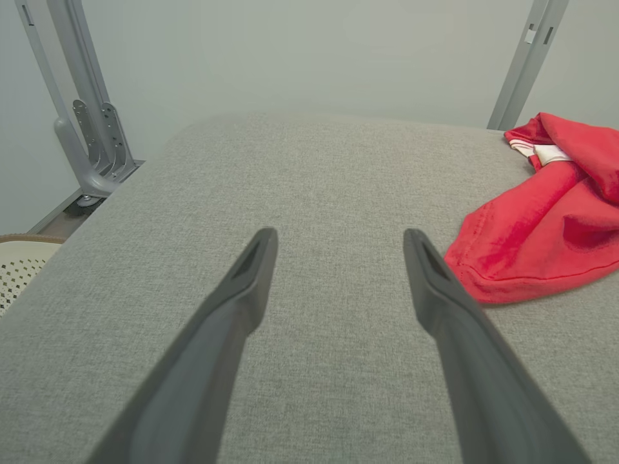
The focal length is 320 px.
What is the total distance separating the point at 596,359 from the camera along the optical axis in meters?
0.189

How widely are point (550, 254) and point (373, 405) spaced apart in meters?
0.169

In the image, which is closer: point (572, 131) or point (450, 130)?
point (572, 131)

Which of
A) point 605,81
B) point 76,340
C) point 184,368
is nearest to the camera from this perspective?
point 184,368

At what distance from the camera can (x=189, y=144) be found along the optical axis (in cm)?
39.5

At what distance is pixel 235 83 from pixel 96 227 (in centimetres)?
57.4

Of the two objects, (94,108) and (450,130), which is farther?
(94,108)

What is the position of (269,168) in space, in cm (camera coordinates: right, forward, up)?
(-4.2, 33.5, 6.8)

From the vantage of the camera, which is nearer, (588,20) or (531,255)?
(531,255)

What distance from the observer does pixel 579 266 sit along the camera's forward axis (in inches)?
8.85

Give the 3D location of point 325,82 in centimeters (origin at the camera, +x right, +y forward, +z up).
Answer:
(3.8, 71.8, 35.0)

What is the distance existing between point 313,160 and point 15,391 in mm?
293

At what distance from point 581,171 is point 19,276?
33.65 inches

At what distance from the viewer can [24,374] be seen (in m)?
0.185

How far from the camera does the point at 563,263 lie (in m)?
0.223

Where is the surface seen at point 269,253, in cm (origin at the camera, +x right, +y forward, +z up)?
(-1.2, 9.6, -0.6)

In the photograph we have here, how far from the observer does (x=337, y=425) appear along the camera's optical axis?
0.170 meters

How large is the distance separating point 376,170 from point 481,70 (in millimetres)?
545

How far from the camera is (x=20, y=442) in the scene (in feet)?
0.527

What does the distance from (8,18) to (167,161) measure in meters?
0.506

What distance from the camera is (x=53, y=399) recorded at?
0.574 feet

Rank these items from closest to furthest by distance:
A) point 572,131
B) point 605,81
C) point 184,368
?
1. point 184,368
2. point 572,131
3. point 605,81

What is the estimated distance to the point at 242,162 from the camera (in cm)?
34.8
